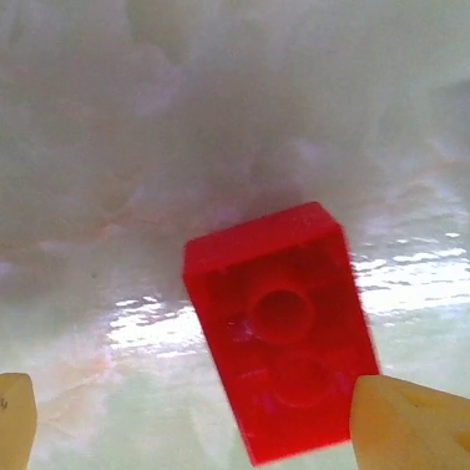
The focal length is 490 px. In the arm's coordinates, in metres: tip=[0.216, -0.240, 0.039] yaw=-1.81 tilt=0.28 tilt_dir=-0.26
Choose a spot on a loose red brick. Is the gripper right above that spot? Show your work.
Loose red brick: pixel (281, 348)
Going straight down, the gripper lands at: (192, 311)
Gap right in the image ≈ 0.018 m
Gap up in the image ≈ 0.002 m
Image right, in the arm's axes = (cos(yaw), sin(yaw)) = (cos(-1.81), sin(-1.81)) = (-0.237, -0.972)
Image up, in the arm's axes = (-sin(yaw), cos(yaw)) = (0.972, -0.237)
Move = gap right × image right + gap up × image up = 0.018 × (-0.237, -0.972) + 0.002 × (0.972, -0.237) = (-0.002, -0.018) m
Goal = tip + move = (0.216, -0.240) + (-0.002, -0.018) = (0.214, -0.258) m
Distance to move = √((-0.002)² + (-0.018)²) = 0.018 m
Lined up (within 0.02 m)? 0.018 < 0.02, so yes
